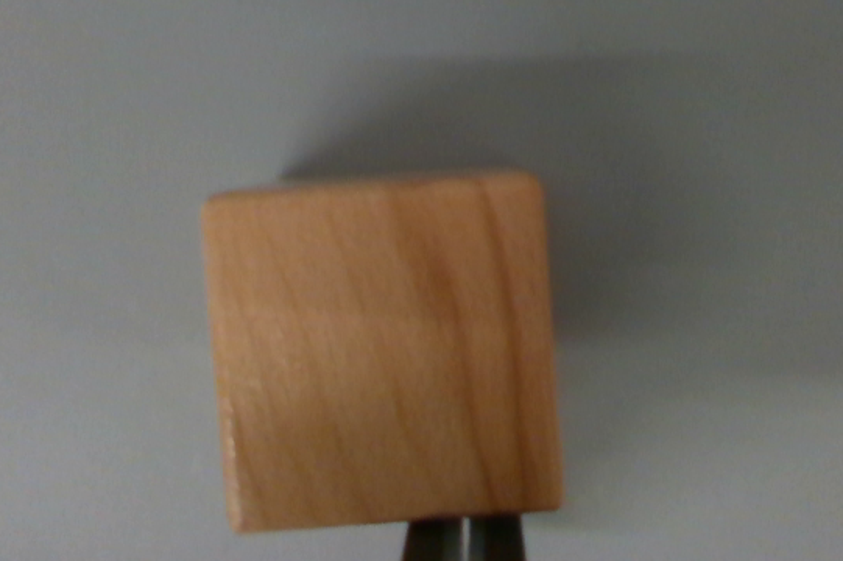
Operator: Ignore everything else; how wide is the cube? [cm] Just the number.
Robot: 4.3
